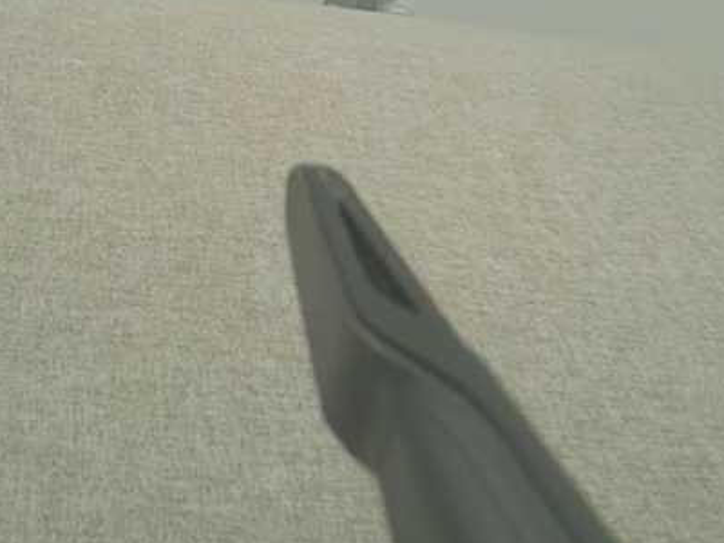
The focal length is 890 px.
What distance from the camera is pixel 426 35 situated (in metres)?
0.47

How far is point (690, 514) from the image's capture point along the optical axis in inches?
10.46

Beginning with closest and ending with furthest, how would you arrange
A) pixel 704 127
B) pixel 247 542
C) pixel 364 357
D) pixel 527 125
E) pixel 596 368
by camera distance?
pixel 364 357 < pixel 247 542 < pixel 596 368 < pixel 527 125 < pixel 704 127

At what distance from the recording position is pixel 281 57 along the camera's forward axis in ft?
1.31

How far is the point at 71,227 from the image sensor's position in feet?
0.87

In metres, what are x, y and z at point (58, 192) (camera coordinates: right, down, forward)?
(-0.095, -0.024, 0.275)

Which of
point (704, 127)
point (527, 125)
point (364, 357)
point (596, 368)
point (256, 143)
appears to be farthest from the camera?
point (704, 127)

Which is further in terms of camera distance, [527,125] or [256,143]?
[527,125]

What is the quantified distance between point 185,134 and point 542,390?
0.14 m

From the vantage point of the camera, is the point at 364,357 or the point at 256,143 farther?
the point at 256,143

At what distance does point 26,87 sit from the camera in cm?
31.5

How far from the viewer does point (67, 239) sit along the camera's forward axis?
0.26 meters

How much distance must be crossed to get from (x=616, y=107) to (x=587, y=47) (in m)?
0.09

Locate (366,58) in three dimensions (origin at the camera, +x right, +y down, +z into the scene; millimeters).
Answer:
(3, -99, 422)

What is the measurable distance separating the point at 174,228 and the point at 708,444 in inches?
6.25

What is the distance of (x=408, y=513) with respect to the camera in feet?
0.27

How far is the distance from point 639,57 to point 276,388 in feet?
1.15

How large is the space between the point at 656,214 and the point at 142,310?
207 mm

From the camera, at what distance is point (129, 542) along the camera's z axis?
203 millimetres

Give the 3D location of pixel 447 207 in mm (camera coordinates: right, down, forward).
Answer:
(29, -23, 333)

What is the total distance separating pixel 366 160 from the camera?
34.3 cm

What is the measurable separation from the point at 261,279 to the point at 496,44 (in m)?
0.27

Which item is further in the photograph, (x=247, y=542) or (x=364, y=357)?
(x=247, y=542)
